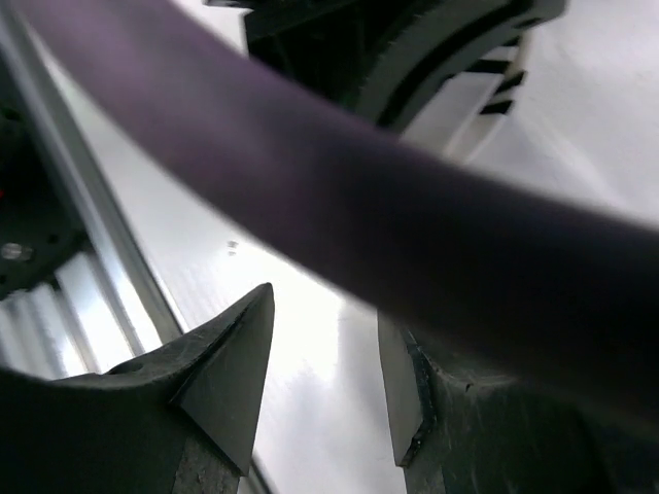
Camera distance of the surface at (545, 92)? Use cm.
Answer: 19.7
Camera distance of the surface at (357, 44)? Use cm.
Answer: 12.0
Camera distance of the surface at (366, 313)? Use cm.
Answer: 19.4
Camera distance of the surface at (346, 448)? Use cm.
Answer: 18.3
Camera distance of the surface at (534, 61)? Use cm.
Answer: 20.2
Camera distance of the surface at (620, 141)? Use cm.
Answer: 18.4
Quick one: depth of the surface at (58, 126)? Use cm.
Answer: 26.6
